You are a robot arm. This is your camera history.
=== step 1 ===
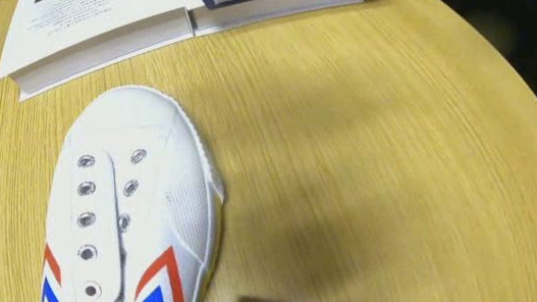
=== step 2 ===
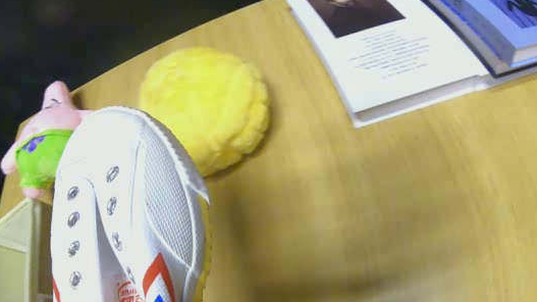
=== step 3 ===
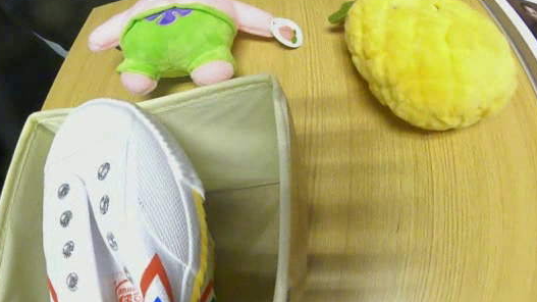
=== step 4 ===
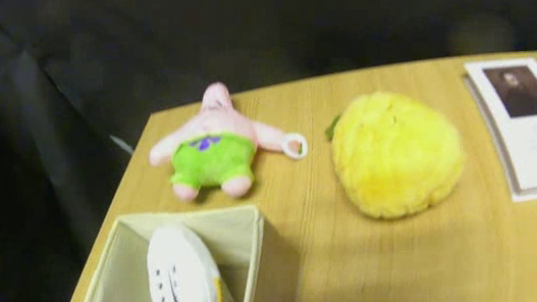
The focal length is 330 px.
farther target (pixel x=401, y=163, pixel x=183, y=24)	Pixel x=183, y=24
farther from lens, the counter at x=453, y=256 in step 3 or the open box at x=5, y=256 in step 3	The counter
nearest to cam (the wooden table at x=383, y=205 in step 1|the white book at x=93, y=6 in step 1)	The wooden table
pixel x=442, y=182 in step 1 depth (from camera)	8.0 in
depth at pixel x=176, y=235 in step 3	5.0 in
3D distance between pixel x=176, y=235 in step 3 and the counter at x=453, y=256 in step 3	11.8 in
